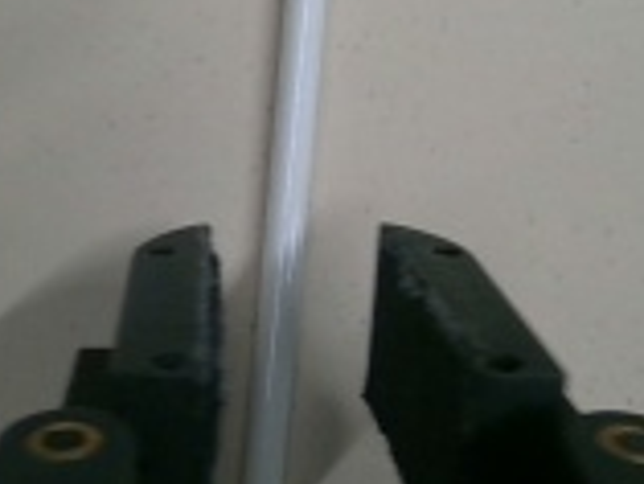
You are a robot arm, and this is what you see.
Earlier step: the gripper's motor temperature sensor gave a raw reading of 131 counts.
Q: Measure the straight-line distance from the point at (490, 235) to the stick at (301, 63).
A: 3.8 cm
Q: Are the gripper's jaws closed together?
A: No, there is a gap between the jaws.
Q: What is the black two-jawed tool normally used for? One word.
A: Gripping
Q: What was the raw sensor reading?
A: 131 counts
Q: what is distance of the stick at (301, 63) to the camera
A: 13.4 cm
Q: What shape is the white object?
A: It is long, thin and straight, like a rod.
